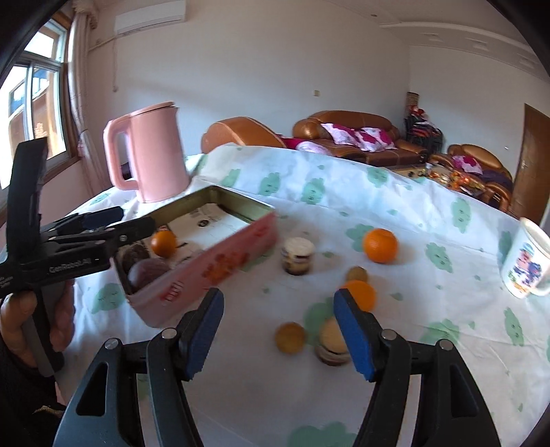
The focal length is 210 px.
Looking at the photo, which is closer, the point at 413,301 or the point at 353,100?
the point at 413,301

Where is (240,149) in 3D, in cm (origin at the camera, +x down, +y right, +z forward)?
(-20.7, -8.8, 46.5)

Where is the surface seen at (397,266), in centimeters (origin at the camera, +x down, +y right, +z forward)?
(3.6, 14.9, 23.1)

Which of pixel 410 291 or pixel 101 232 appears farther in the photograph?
pixel 410 291

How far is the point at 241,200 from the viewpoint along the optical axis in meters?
0.307

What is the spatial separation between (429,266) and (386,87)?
4.072 m

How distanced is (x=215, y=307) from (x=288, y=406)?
0.325 ft

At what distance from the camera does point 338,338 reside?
138mm

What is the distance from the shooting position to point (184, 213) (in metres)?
0.317

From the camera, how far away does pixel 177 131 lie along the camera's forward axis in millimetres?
388

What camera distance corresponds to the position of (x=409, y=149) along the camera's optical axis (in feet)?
8.589

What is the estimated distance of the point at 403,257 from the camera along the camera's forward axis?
24.4 centimetres

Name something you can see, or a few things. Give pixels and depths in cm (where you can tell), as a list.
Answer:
- small brown fruit (356,274): 19.9 cm
- white mug (528,261)
- small upright jar (297,256): 21.7 cm
- box (220,268): 21.4 cm
- small yellow fruit (289,337): 15.0 cm

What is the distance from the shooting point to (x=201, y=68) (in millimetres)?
1621

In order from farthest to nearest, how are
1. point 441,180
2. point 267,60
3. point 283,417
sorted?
1. point 267,60
2. point 441,180
3. point 283,417

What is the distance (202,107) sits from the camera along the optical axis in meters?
1.893

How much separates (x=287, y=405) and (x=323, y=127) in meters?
2.647

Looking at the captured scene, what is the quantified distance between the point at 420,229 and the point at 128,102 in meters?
2.526
